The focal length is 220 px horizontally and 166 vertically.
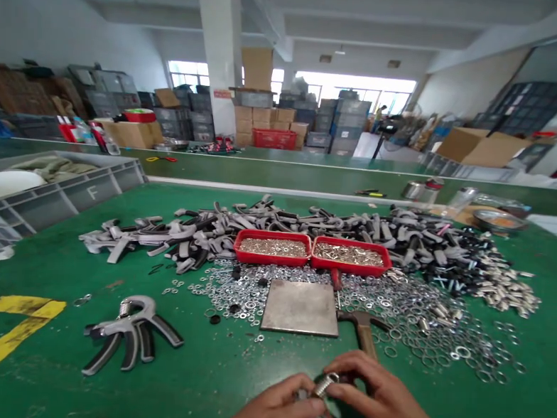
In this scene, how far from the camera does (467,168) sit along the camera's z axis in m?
1.580

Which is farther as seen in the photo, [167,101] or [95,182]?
[167,101]

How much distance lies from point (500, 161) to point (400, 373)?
200.5 centimetres

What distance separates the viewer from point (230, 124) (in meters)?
4.203

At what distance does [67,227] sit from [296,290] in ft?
2.435

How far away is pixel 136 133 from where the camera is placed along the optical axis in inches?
66.79

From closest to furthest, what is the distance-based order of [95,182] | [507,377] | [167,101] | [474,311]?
[507,377] → [474,311] → [95,182] → [167,101]

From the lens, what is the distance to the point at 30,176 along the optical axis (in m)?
0.805

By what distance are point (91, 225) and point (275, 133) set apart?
3503mm

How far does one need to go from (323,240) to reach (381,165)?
2.326 meters

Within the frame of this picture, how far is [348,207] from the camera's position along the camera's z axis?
1034 millimetres

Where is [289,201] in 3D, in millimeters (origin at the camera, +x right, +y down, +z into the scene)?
(53, -39, 1035)

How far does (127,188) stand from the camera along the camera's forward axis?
103.5 centimetres

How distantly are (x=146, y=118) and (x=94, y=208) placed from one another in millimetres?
1193

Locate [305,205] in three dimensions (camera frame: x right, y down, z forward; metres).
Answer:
(0.123, -0.015, 1.009)

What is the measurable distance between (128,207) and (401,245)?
991mm

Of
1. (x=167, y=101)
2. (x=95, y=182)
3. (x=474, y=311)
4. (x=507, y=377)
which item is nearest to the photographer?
(x=507, y=377)

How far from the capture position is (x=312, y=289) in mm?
481

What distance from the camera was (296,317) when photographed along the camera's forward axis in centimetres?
40.3

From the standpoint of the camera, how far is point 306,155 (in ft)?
14.024

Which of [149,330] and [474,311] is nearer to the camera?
[149,330]

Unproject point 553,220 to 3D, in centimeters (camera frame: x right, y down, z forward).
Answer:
(128.4, 7.3, 98.1)
